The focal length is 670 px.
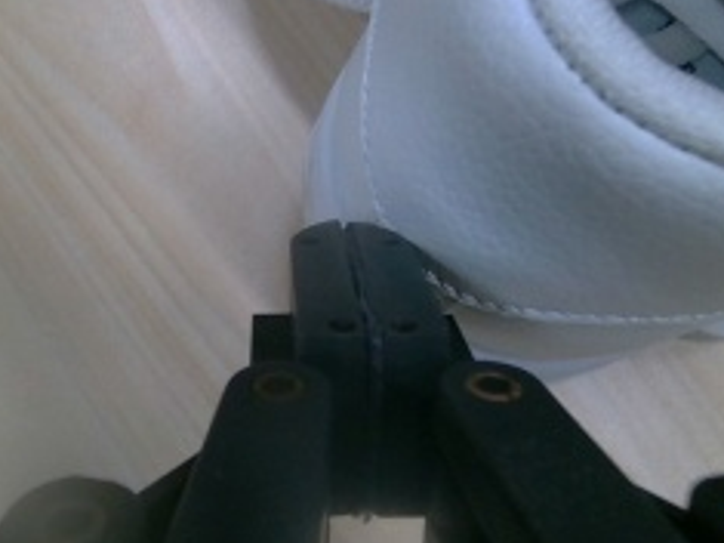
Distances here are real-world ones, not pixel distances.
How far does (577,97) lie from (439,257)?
0.033 m

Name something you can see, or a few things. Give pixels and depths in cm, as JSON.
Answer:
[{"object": "shoe", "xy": [589, 158], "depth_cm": 6.8}]

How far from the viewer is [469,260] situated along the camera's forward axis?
90 mm

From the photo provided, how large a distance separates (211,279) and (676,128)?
133mm

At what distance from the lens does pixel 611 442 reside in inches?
7.09

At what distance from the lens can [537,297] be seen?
0.289ft

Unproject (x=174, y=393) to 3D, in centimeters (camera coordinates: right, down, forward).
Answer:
(-4.9, 3.1, 17.1)

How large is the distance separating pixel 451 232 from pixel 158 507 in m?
0.050

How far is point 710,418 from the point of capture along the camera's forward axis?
18.3 centimetres

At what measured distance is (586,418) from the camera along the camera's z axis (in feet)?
0.591

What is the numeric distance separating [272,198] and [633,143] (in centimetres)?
12.6

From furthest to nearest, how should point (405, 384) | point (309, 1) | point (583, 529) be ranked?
point (309, 1), point (405, 384), point (583, 529)

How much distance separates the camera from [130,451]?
0.168 meters

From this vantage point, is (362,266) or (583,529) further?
(362,266)

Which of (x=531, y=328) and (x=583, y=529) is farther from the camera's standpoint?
(x=531, y=328)

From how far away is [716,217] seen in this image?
6.7 cm

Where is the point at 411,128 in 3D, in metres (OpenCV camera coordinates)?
(0.006, -0.019, 0.087)

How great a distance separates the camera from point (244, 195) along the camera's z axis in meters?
0.180
